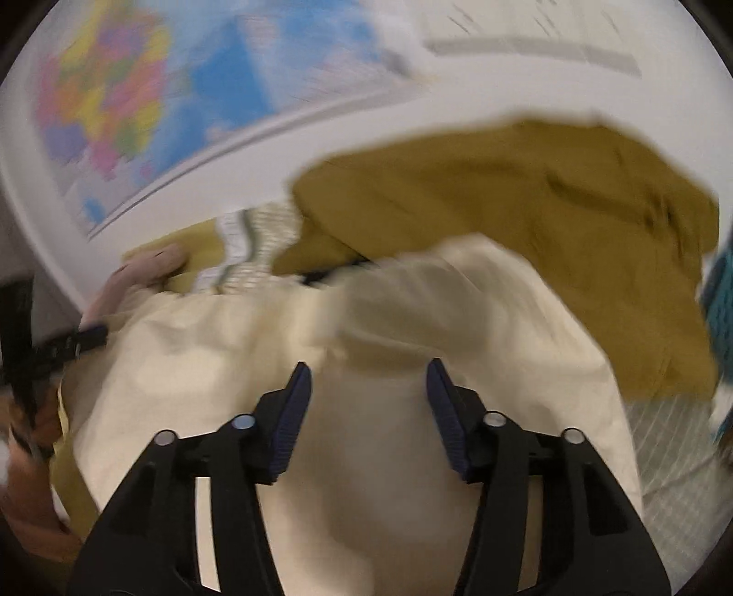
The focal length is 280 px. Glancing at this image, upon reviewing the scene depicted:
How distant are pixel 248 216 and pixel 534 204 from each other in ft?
1.146

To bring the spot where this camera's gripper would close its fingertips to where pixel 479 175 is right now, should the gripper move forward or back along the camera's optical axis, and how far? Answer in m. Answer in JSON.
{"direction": "forward", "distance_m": 0.051}

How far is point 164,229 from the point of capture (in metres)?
0.436

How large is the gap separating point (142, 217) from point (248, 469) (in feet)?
1.965

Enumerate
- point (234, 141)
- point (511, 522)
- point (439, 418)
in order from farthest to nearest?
point (234, 141)
point (439, 418)
point (511, 522)

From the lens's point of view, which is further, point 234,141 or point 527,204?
point 234,141

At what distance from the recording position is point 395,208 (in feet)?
0.672

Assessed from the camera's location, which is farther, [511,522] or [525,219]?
[525,219]

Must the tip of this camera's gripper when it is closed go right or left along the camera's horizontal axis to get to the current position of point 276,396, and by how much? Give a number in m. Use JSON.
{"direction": "left", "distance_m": 0.032}

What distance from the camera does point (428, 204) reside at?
0.636ft

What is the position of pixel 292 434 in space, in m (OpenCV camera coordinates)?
(-0.025, 0.044, 0.085)

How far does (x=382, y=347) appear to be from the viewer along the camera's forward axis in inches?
5.26

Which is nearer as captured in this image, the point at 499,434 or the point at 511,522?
the point at 511,522

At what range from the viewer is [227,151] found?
304 mm

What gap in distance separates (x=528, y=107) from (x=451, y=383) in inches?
11.37

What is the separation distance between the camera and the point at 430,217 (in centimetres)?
19.1

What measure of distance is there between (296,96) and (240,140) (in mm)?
99

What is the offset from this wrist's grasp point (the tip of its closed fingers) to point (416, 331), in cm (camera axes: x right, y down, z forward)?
(2.3, -2.3, 0.6)

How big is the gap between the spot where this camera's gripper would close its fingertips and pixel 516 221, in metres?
0.138

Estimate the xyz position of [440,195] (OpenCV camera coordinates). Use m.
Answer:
(0.053, -0.078, 0.192)

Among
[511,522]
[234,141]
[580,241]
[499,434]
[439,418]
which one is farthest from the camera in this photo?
[234,141]

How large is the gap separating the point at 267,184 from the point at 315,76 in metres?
0.160

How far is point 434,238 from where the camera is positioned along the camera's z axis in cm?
18.4

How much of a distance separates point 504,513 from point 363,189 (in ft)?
0.755

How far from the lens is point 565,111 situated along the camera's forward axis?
190 millimetres

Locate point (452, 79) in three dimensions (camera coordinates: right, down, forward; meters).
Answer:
(0.084, -0.220, 0.205)

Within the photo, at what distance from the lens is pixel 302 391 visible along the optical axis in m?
0.101
